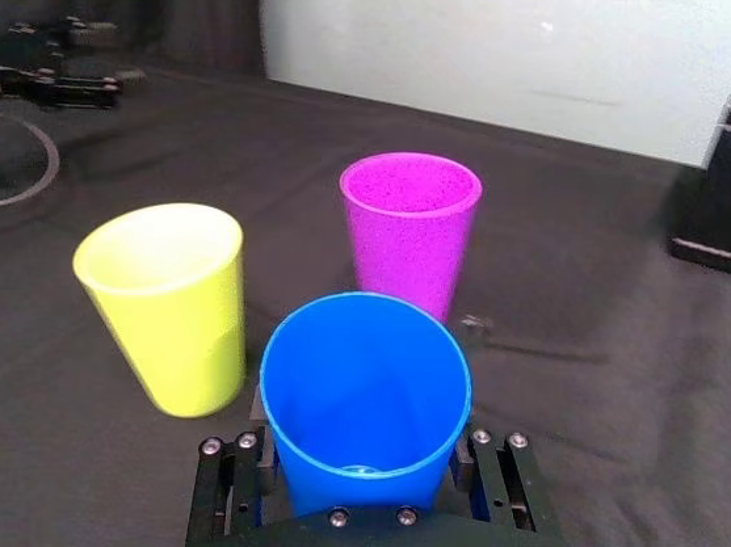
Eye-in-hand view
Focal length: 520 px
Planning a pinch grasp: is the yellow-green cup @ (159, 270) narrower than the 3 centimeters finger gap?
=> no
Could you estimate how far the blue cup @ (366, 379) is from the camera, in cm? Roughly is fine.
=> 18 centimeters
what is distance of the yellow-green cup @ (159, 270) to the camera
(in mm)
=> 234 millimeters
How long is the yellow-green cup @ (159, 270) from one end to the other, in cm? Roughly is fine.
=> 9 centimeters
